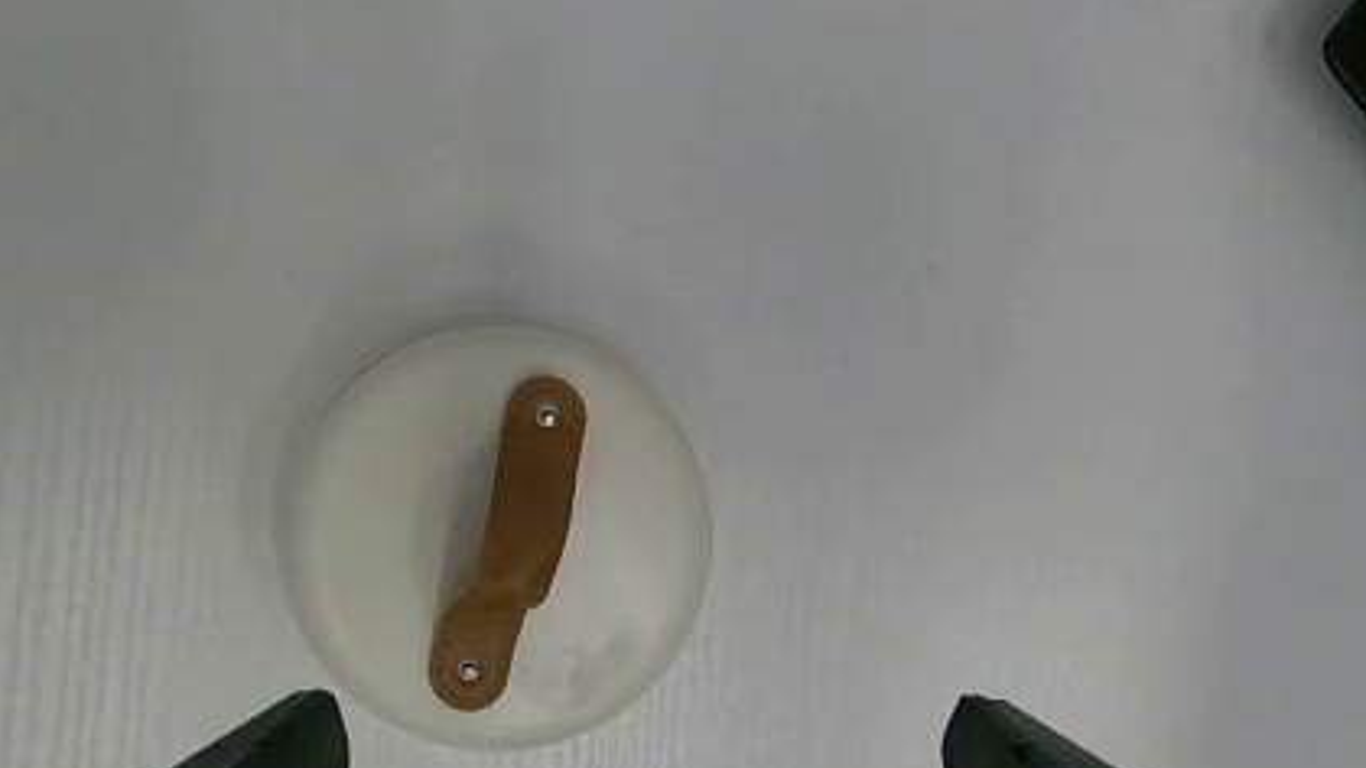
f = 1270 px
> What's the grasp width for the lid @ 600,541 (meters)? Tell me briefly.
Something like 0.10 m.
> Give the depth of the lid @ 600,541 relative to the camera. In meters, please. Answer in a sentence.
It's 0.32 m away.
